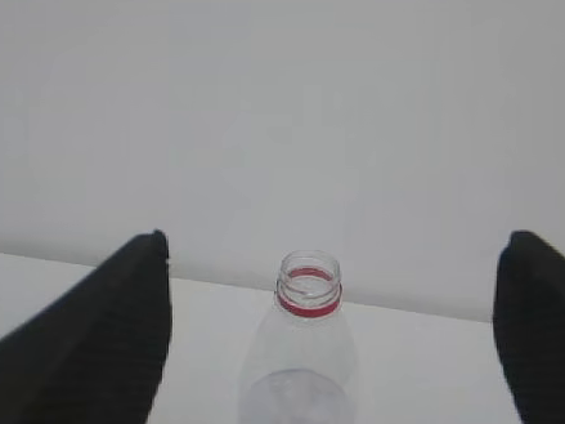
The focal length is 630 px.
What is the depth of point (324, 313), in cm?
29.5
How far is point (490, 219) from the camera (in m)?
0.571
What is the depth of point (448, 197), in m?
0.566
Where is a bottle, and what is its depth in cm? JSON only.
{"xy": [297, 391], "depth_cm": 30.8}
